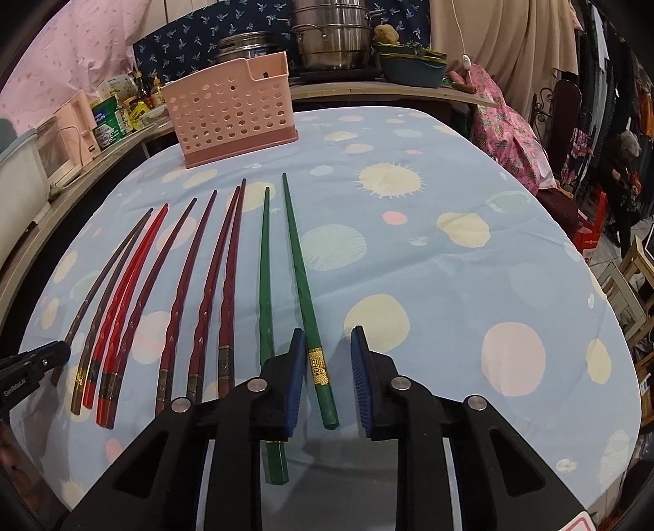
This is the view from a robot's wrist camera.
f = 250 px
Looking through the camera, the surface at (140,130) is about 50 centimeters away.
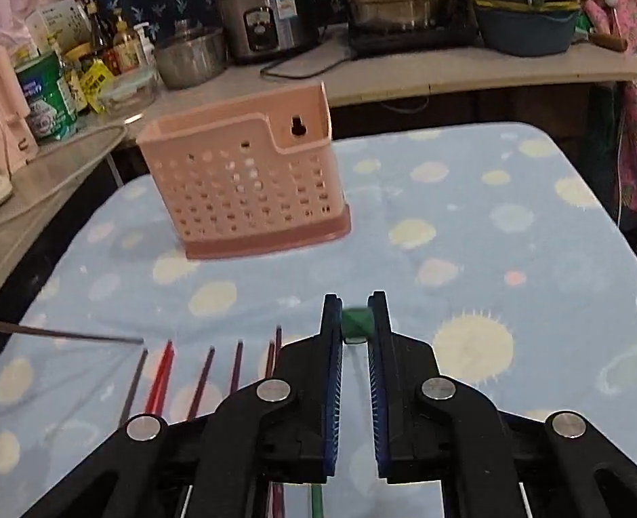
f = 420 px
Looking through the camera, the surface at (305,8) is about 88 centimeters away.
